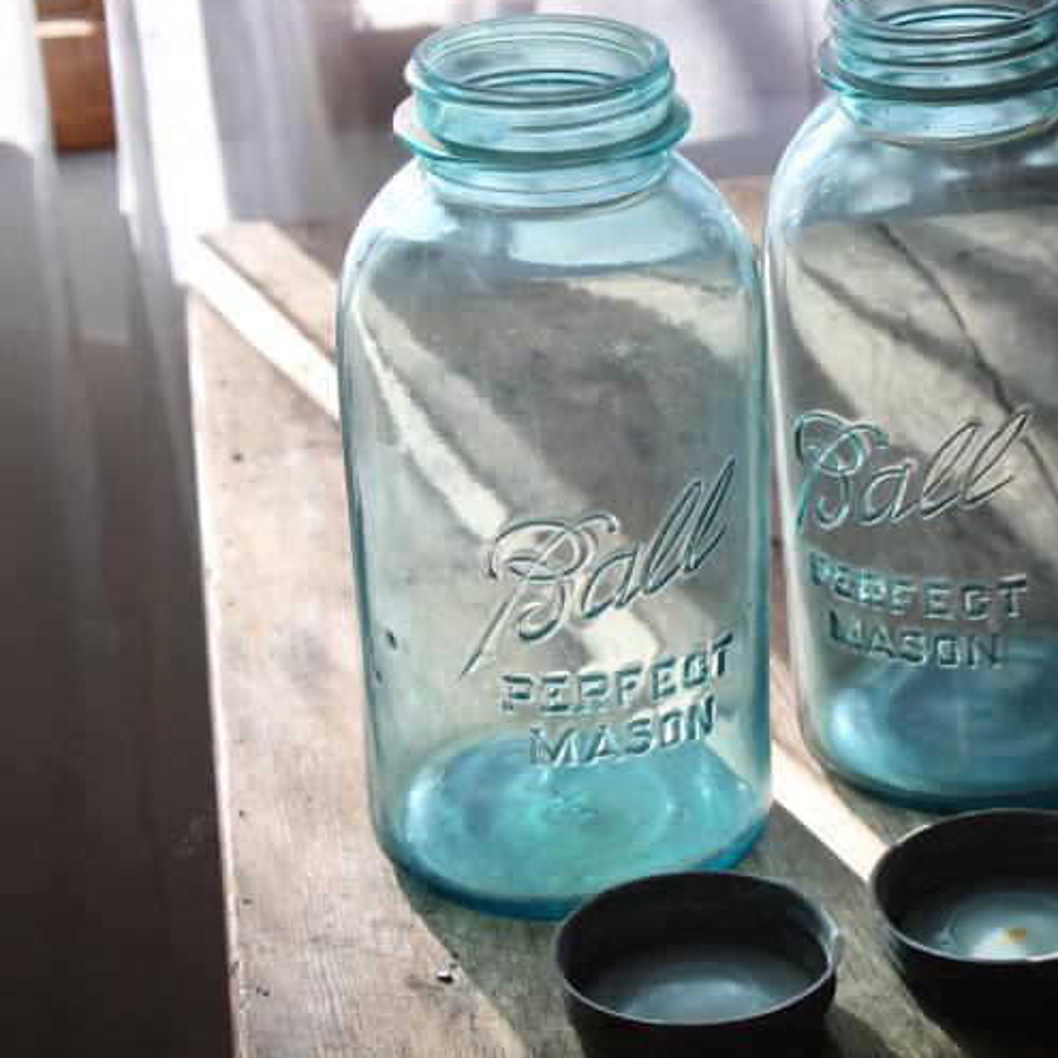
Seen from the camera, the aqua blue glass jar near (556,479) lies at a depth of 37.5 inches.
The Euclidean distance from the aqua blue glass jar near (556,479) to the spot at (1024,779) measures 6.1 inches.
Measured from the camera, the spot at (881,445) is 39.3 inches away.
